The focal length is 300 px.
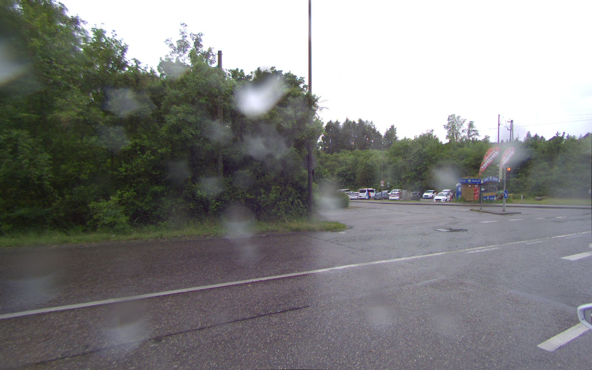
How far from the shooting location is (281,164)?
11769mm

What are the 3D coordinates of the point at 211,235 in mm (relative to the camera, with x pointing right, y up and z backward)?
(-2500, -1352, -8784)

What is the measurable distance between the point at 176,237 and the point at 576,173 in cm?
6154

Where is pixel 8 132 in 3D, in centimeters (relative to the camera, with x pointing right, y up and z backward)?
(-753, 138, -788)

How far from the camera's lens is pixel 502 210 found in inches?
812

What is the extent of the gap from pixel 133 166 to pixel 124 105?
184 centimetres

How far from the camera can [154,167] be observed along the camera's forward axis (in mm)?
9433

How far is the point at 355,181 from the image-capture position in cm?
7715

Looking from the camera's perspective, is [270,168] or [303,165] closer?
[303,165]

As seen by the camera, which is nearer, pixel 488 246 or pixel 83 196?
pixel 488 246

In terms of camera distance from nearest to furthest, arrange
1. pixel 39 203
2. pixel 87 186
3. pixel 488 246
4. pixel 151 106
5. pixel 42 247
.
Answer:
pixel 42 247
pixel 488 246
pixel 87 186
pixel 39 203
pixel 151 106

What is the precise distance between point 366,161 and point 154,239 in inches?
2701

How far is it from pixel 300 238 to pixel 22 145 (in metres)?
8.30

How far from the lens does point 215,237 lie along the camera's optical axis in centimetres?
893

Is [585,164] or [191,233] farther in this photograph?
[585,164]

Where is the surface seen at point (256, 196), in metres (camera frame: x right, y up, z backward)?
(-1.51, -0.31, -10.94)

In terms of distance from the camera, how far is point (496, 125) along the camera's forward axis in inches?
2605

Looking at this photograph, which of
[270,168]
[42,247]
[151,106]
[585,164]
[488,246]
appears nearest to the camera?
[42,247]

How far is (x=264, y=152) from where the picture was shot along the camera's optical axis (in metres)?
11.9

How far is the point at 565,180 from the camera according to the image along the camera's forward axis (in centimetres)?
4842

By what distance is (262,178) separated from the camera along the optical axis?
36.9 ft

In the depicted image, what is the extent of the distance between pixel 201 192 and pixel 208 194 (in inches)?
33.0

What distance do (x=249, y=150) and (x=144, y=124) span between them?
4.01m
